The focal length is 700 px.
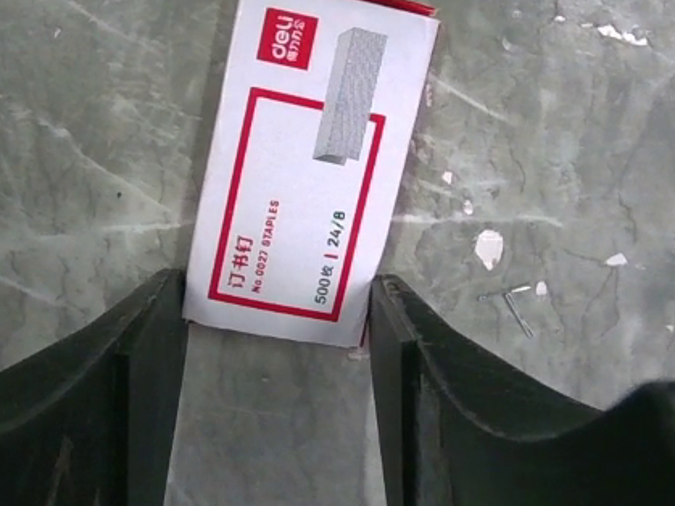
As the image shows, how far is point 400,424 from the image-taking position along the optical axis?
0.323 feet

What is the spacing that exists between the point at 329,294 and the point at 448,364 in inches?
2.17

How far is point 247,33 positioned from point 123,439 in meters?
0.076

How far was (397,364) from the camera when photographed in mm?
99

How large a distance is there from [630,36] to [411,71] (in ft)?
0.165

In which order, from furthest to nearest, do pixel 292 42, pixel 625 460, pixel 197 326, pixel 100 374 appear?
1. pixel 197 326
2. pixel 292 42
3. pixel 100 374
4. pixel 625 460

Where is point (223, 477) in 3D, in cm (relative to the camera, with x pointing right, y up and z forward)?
(-2.7, -5.2, 16.6)

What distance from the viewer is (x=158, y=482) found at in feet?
0.389

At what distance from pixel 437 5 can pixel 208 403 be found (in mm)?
100

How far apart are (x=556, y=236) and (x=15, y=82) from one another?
0.120 metres

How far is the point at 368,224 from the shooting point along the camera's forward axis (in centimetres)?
14.1

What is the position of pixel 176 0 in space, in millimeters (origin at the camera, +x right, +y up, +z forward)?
(-33, 51, 138)

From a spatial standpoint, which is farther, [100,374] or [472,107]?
[472,107]

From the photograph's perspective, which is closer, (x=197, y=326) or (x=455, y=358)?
(x=455, y=358)

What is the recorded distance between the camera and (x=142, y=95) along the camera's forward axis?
14.2 centimetres

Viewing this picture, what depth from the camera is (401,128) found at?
136 millimetres

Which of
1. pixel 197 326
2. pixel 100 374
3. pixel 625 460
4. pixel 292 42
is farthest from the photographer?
pixel 197 326

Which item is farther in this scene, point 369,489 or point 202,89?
point 369,489

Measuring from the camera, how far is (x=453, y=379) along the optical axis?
87 mm

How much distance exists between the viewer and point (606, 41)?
14.6 cm

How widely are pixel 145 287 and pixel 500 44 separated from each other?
3.43 inches

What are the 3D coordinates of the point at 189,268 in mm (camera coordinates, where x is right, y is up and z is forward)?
(-31, -3, 144)

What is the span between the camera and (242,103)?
0.436ft
